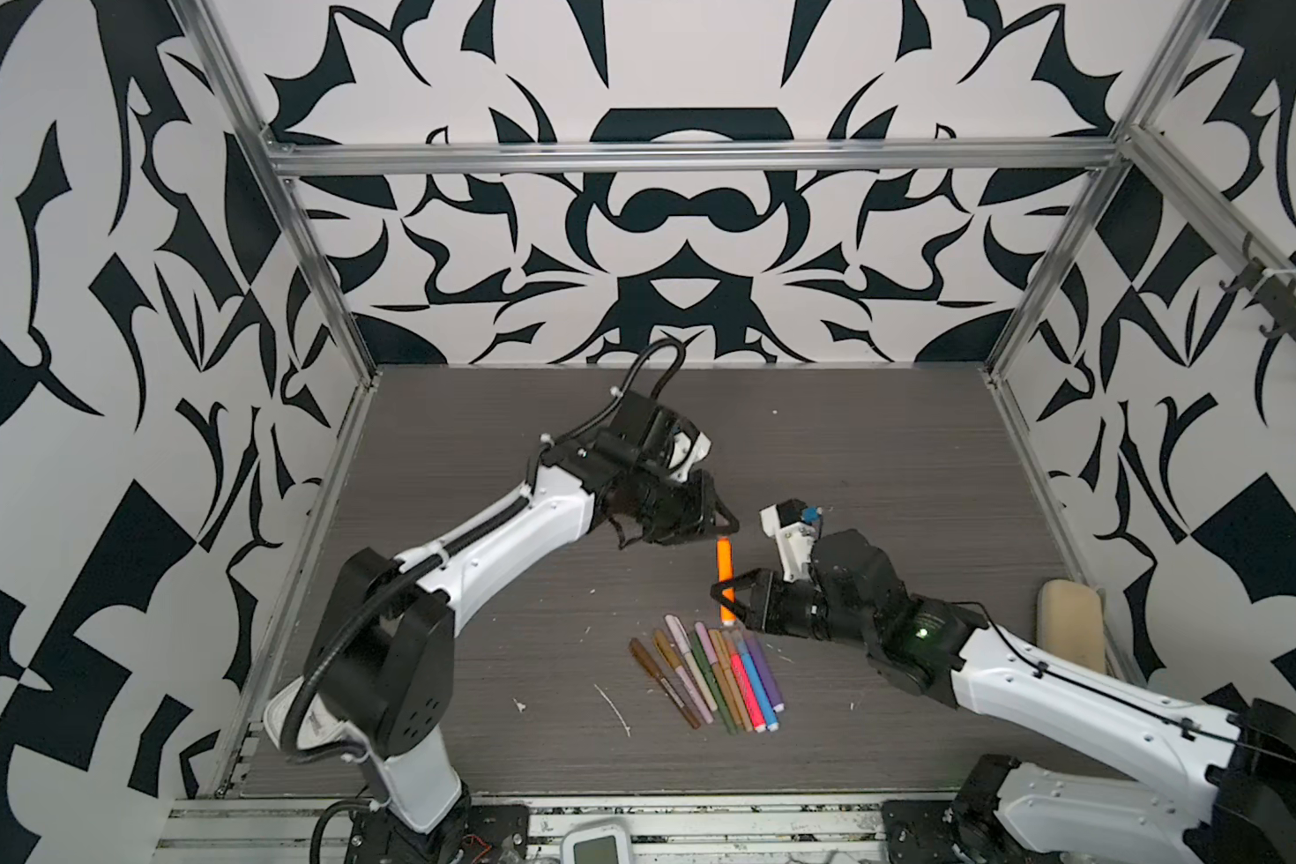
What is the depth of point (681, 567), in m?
0.970
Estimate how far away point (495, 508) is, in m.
0.561
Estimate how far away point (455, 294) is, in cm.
115.4
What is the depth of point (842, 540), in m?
0.626
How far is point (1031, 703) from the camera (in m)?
0.518
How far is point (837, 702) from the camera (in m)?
0.850
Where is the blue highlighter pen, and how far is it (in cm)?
(771, 725), 82.4 cm
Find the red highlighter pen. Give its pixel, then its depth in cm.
(733, 651), 88.2 cm
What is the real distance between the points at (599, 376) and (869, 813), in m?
0.818
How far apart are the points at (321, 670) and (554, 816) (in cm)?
48.8
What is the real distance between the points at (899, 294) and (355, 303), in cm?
94.4
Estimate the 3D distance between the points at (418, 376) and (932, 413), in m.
0.938
